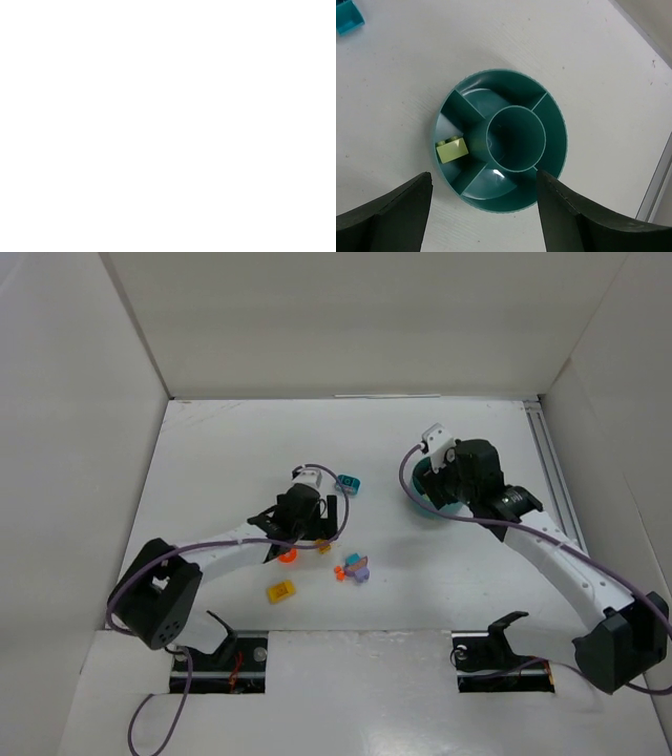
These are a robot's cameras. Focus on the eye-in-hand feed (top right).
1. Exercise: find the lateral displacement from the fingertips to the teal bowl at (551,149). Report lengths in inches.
3.0 inches to the right
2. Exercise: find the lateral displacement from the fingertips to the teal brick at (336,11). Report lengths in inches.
6.1 inches to the left
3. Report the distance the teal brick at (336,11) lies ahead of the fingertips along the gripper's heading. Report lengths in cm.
approx. 18.8 centimeters
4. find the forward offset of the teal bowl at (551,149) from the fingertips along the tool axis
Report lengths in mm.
approx. 106 millimeters
